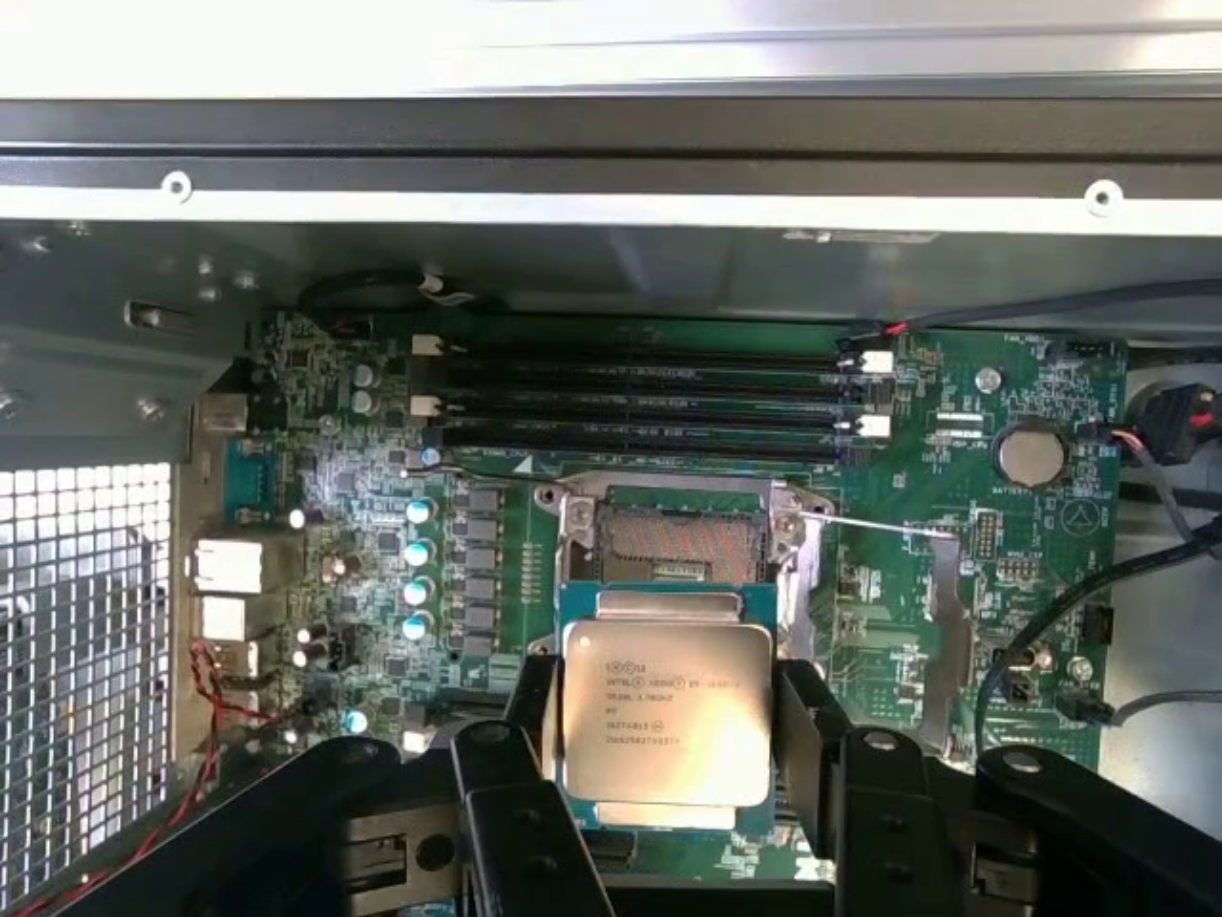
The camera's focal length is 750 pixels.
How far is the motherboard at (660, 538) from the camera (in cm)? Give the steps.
Physical size ≈ 30.7 cm
Opposite edges: (227, 524), (1111, 553)
Size in pixels = sqrt((1111 - 227)^2 + (553 - 524)^2) = 884 px
Depth = focal length * physical size / size in pixels = 750 * 30.7 / 884 = 26.0 cm
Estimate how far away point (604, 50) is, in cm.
11.0
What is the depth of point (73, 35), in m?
0.117
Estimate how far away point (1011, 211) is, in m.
0.105
